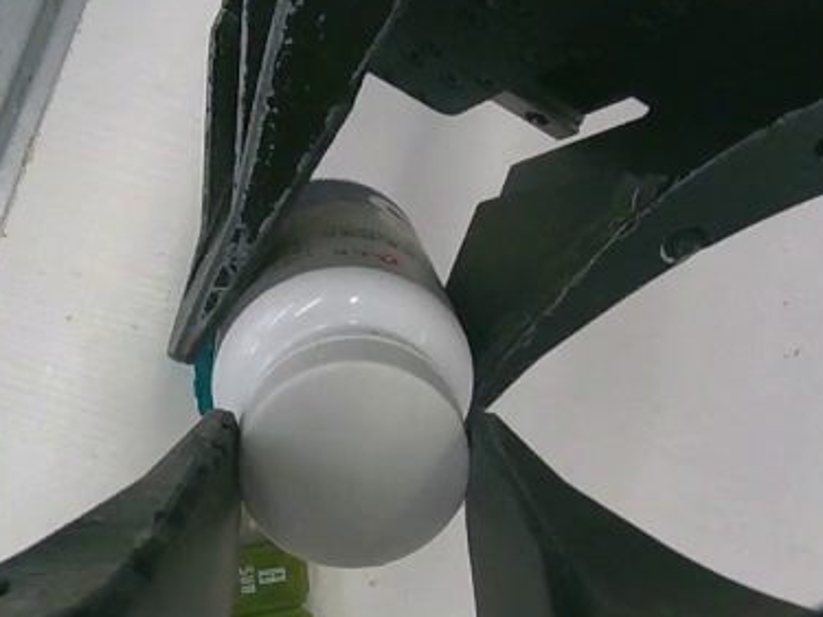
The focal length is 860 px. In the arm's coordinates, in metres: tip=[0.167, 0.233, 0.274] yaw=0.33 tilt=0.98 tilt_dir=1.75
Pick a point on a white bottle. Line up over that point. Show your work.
White bottle: at (345, 367)
Spot straight below the gripper: (357, 432)
Offset right in the picture: about -0.005 m
Offset up in the picture: about 0.010 m
Picture right, in the arm's axes = (cos(yaw), sin(yaw)) = (cos(0.33), sin(0.33)) = (0.946, 0.324)
Picture up, in the arm's axes = (-sin(yaw), cos(yaw)) = (-0.324, 0.946)
Move = offset right * picture right + offset up * picture up = -0.005 * (0.946, 0.324) + 0.010 * (-0.324, 0.946) = (-0.008, 0.008) m
Goal = tip + move = (0.167, 0.233) + (-0.008, 0.008) = (0.159, 0.241) m
Length of the move = sqrt((-0.008)^2 + 0.008^2) = 0.011 m
Lined up before moving (within 0.02 m)? 0.011 < 0.02, so yes
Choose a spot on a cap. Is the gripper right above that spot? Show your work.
Cap: at (354, 446)
Spot straight below the gripper: (357, 432)
Offset right in the picture: about -0.003 m
Offset up in the picture: about -0.002 m
Picture right, in the arm's axes = (cos(yaw), sin(yaw)) = (cos(0.33), sin(0.33)) = (0.946, 0.324)
Picture up, in the arm's axes = (-sin(yaw), cos(yaw)) = (-0.324, 0.946)
Move = offset right * picture right + offset up * picture up = -0.003 * (0.946, 0.324) + (-0.002) * (-0.324, 0.946) = (-0.002, -0.003) m
Goal = tip + move = (0.167, 0.233) + (-0.002, -0.003) = (0.165, 0.230) m
Length of the move = sqrt((-0.002)^2 + (-0.003)^2) = 0.004 m
Lined up (within 0.02 m)? 0.004 < 0.02, so yes
